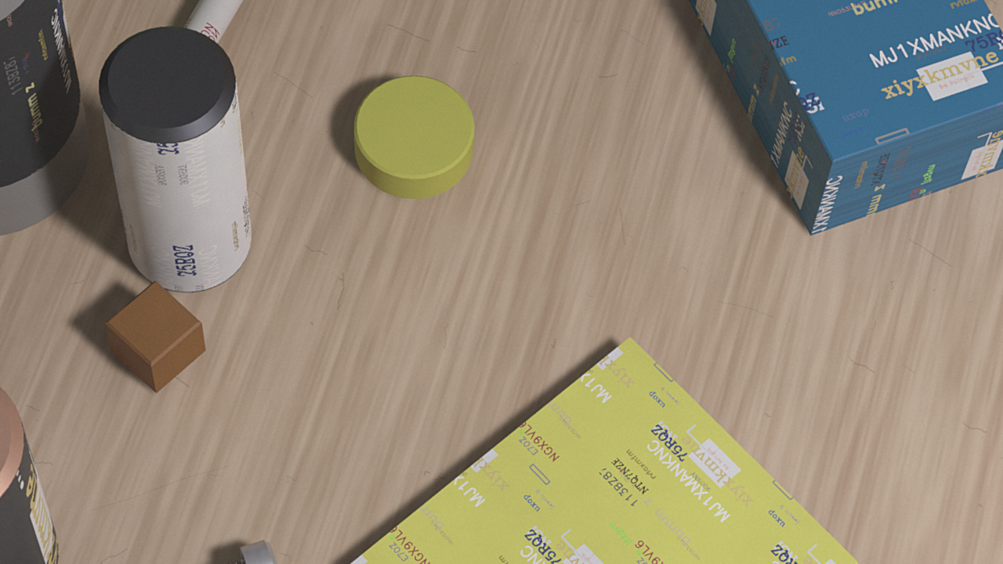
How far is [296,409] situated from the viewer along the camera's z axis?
42.82 inches

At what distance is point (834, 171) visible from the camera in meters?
1.085

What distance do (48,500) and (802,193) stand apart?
1.136ft

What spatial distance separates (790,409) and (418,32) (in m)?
0.244

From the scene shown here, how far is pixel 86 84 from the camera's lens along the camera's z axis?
115.6cm

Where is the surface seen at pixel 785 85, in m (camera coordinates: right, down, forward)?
(0.120, -0.083, 1.101)

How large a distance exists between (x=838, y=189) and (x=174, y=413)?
0.296 metres

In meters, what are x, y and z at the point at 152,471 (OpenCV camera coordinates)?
(-0.144, 0.078, 1.072)

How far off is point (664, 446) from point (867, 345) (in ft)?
0.348

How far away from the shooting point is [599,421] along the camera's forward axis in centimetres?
107.5

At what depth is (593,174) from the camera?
1145mm

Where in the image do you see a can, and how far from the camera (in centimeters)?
(177, 157), 100.5 centimeters

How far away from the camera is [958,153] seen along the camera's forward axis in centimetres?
111.9

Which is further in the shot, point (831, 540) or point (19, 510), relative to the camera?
point (831, 540)

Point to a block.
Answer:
(155,336)

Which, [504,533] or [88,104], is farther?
[88,104]

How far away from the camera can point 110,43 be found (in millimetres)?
1167

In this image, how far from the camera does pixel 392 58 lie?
116.9 centimetres
